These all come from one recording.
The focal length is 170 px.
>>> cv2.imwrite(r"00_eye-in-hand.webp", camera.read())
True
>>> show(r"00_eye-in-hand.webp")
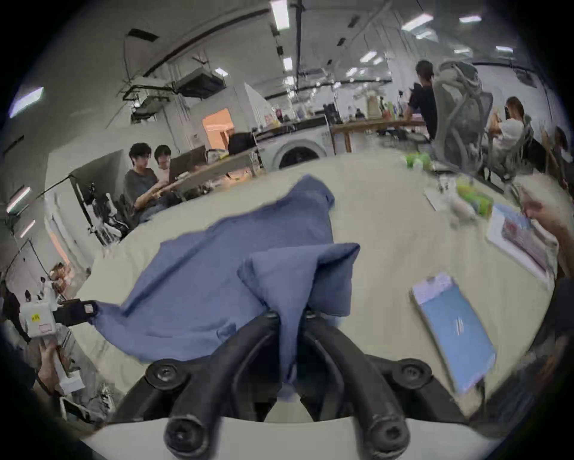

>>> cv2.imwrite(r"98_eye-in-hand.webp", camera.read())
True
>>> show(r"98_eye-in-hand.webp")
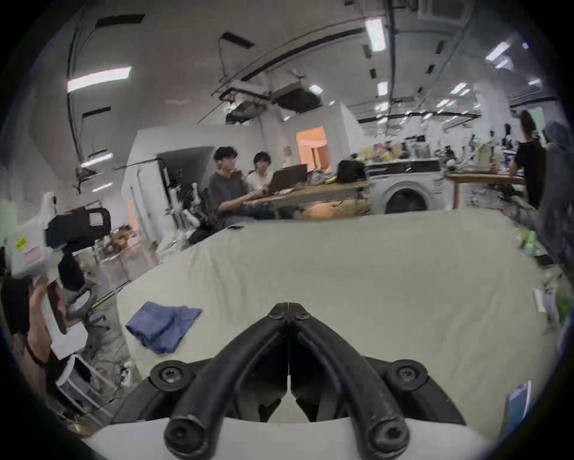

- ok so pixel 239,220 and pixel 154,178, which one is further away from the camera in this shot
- Pixel 154,178.
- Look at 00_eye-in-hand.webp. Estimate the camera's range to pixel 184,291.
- Approximately 0.295 meters.
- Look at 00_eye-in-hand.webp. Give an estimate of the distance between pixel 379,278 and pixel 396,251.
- Straight line: 0.064 meters.
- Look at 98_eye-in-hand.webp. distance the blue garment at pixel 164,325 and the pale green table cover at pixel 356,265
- Roughly 0.604 meters in a straight line.
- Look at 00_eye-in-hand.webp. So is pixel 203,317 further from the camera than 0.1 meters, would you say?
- yes
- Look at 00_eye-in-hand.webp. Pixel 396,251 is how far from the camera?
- Around 0.244 meters.
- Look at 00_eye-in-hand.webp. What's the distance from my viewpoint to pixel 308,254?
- Pixel 308,254 sits about 0.134 meters away.
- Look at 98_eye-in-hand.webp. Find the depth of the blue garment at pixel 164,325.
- Approximately 0.342 meters.
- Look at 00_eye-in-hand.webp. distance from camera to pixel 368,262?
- Its depth is about 0.247 meters.
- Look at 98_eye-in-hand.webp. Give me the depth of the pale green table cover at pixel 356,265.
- Around 0.502 meters.
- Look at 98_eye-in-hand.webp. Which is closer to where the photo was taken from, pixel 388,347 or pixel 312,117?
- It's pixel 388,347.
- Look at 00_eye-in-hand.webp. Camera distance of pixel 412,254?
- The camera is 0.226 meters from pixel 412,254.
